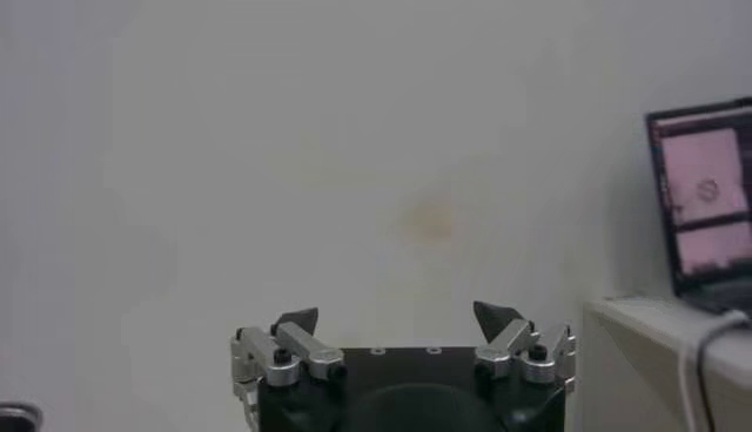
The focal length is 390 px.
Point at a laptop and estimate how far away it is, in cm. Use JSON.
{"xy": [700, 135], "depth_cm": 52.5}
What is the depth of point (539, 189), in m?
0.595
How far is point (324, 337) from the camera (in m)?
0.581
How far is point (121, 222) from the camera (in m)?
0.550
